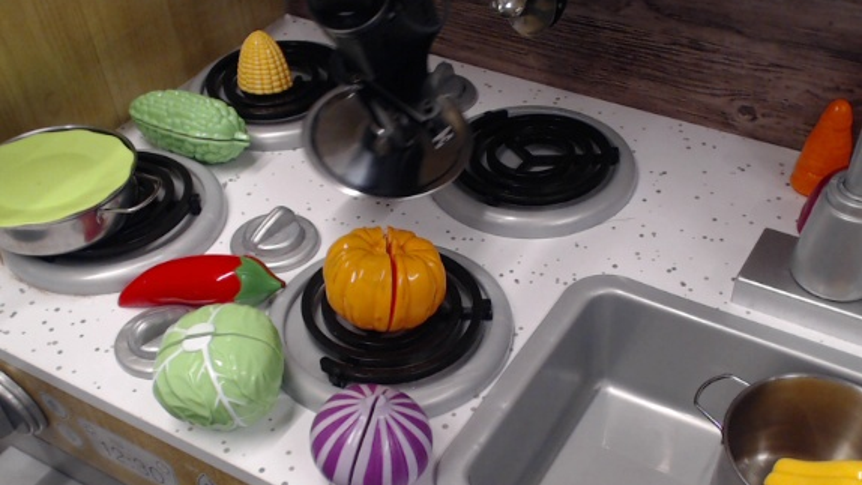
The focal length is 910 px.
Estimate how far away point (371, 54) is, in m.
0.448
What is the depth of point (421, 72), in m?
0.461
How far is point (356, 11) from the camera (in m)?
0.422
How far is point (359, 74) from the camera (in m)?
0.469
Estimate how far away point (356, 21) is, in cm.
42.1
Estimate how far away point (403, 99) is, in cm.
45.8
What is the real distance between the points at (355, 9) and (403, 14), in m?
0.030
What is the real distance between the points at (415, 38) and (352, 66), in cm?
3.6
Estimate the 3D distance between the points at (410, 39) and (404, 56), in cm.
0.9
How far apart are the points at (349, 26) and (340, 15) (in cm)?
0.8
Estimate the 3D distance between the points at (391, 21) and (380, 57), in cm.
2.0
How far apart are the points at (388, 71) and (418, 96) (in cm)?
2.3
